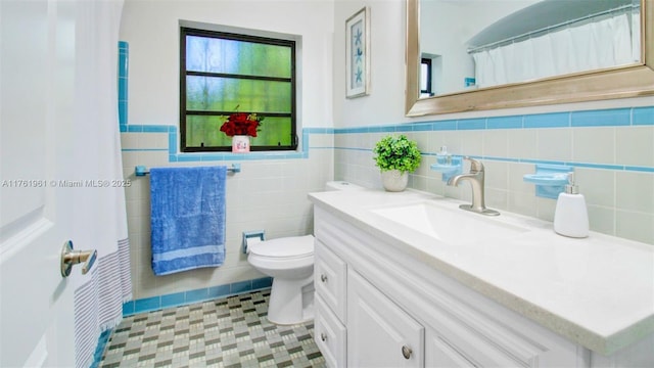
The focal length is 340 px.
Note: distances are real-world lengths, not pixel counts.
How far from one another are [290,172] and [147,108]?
1.00 m

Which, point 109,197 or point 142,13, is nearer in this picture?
point 109,197

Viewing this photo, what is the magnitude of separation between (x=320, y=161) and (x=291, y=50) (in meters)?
0.87

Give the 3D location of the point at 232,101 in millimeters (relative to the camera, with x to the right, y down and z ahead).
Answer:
(-686, -597, 2461)

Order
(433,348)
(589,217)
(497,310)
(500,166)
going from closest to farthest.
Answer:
(497,310) < (433,348) < (589,217) < (500,166)

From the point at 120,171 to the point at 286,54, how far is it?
4.74 feet

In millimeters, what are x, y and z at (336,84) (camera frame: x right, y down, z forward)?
(71, -732, 2492)

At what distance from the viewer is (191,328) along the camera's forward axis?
6.52 feet

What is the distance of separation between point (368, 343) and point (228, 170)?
5.10 ft

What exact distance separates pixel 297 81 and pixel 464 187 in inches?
63.2

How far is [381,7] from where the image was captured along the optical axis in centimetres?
190

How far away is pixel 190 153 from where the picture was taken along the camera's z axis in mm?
2225

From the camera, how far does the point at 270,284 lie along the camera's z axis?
8.16 ft

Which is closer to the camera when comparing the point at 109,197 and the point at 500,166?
the point at 500,166

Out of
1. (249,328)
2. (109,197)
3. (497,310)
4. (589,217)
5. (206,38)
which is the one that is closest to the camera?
(497,310)

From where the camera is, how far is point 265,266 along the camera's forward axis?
1926 millimetres

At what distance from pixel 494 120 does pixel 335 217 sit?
691 mm

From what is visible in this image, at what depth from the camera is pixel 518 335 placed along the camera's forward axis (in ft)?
1.93

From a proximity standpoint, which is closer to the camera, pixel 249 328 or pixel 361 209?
pixel 361 209

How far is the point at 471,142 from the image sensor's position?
1.34 metres

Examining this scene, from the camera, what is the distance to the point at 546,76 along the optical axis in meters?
1.05

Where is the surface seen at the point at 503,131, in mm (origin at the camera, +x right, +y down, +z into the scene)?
(627, -187, 1206)

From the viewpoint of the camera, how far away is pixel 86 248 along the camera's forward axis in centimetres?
119
